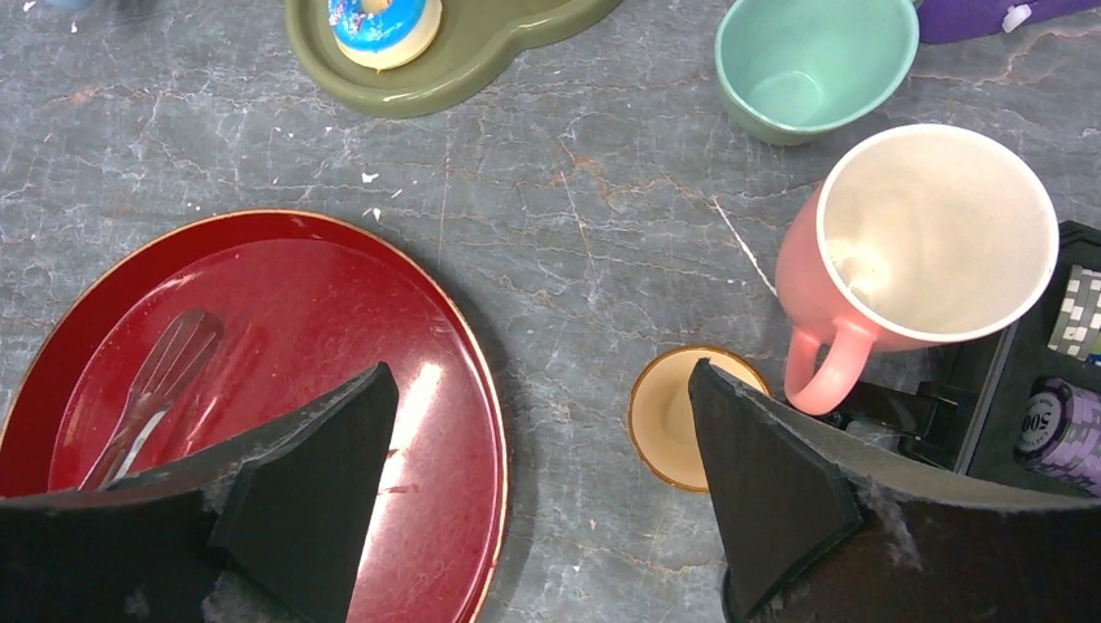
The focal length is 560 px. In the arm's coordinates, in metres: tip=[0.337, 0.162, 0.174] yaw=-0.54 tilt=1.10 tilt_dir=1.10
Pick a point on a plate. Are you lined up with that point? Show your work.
Plate: at (326, 304)
Going straight down, the gripper lands at: (582, 406)
Error right in the image ~ -0.153 m
Error up in the image ~ 0.060 m
Image right, in the arm's axes = (cos(yaw), sin(yaw)) = (cos(-0.54), sin(-0.54)) = (0.858, -0.514)
Image up, in the arm's axes = (-sin(yaw), cos(yaw)) = (0.514, 0.858)
Move = error right * image right + error up * image up = -0.153 * (0.858, -0.514) + 0.060 * (0.514, 0.858) = (-0.100, 0.130) m
Goal = tip + move = (0.337, 0.162) + (-0.100, 0.130) = (0.237, 0.292) m
Length of the move = sqrt((-0.100)**2 + 0.130**2) = 0.164 m
Lined up (within 0.02 m)? 0.164 >= 0.02, so no
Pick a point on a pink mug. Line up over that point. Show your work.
Pink mug: at (915, 265)
Going straight down, the gripper lands at: (582, 406)
Error right in the image ~ 0.163 m
Error up in the image ~ 0.064 m
Image right, in the arm's axes = (cos(yaw), sin(yaw)) = (cos(-0.54), sin(-0.54)) = (0.858, -0.514)
Image up, in the arm's axes = (-sin(yaw), cos(yaw)) = (0.514, 0.858)
Move = error right * image right + error up * image up = 0.163 * (0.858, -0.514) + 0.064 * (0.514, 0.858) = (0.173, -0.029) m
Goal = tip + move = (0.337, 0.162) + (0.173, -0.029) = (0.510, 0.133) m
Length of the move = sqrt(0.173**2 + (-0.029)**2) = 0.175 m
Lined up already (within 0.02 m)? 0.175 >= 0.02, so no
